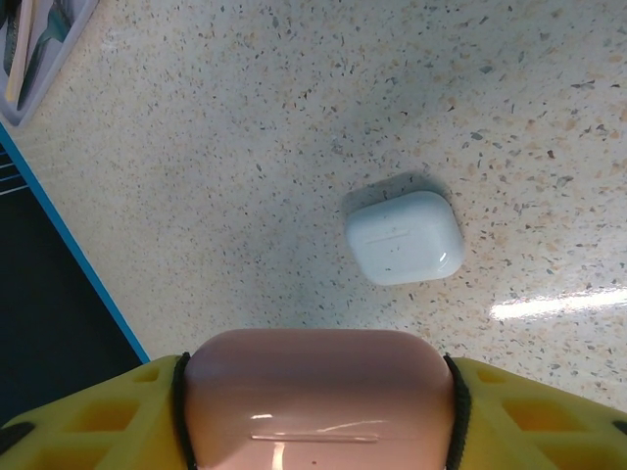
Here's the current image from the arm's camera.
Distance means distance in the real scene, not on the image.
Q: How far would I have to move to get from point [597, 152] to point [561, 292] in a straight line? Tell me briefly.
A: About 63 mm apart.
Q: If I'm looking through this camera, how far away is point [452, 16]? Tell me briefly.
A: Maybe 150 mm.
Q: Is point [597, 152] further back in the scene than point [225, 369]? (yes/no)
A: Yes
